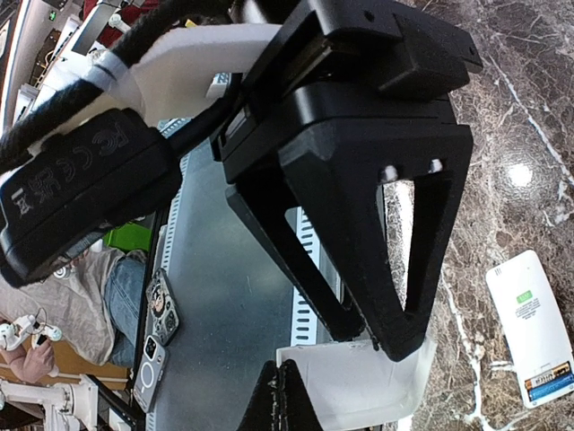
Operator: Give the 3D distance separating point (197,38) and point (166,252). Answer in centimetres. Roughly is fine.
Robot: 63 cm
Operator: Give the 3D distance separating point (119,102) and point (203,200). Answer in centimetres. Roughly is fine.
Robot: 55 cm
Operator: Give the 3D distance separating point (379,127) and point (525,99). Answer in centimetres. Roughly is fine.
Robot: 33 cm
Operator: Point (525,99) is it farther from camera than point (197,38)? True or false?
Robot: true
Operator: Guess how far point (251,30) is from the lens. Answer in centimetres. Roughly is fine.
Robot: 7 cm
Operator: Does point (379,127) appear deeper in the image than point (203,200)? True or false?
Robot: false
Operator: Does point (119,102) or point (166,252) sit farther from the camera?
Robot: point (166,252)
